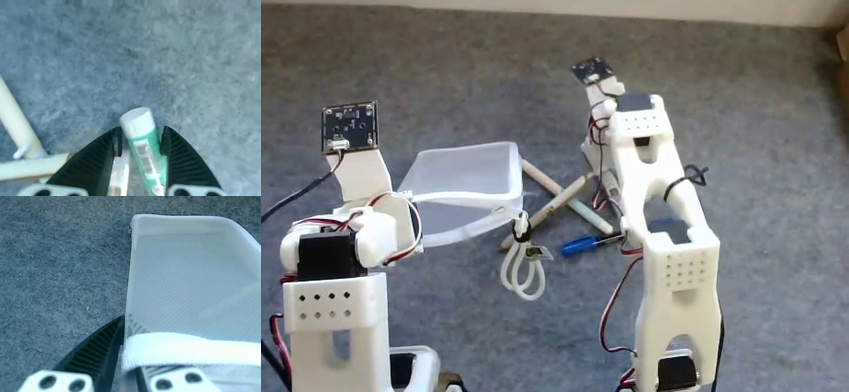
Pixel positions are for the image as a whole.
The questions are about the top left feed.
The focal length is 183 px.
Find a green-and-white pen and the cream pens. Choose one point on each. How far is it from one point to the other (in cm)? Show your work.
Green-and-white pen: pixel (140, 139), depth ~ 10.9 cm
Cream pens: pixel (16, 118), depth ~ 11.6 cm
Offset in the image plane ~ 7.9 cm
Depth offset = 11.6 - 10.9 = 0.7 cm
Straight-line distance = sqrt(offset in the image plane**2 + depth offset**2) = sqrt(7.9**2 + 0.7**2) = 7.9 cm
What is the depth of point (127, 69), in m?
0.12
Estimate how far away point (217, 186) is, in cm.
7.9
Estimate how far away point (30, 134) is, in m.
0.12
